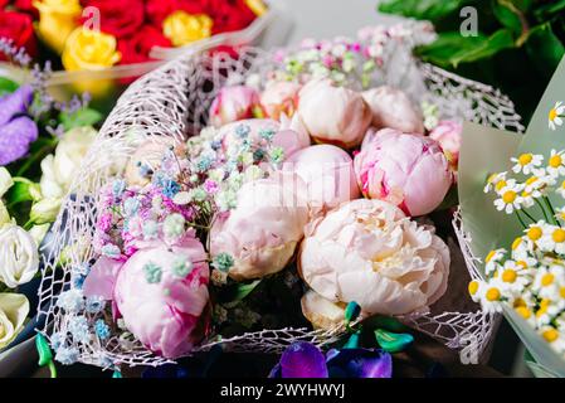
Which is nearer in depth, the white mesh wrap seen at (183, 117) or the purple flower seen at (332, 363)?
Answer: The purple flower is nearer the lens.
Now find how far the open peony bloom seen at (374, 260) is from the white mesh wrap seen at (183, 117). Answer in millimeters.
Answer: I get 239 millimeters.
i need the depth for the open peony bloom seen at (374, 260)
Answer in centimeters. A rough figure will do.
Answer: 62 centimeters, roughly.
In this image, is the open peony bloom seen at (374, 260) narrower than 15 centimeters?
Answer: Yes
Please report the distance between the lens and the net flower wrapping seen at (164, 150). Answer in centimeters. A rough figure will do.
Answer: 68 centimeters from the camera.
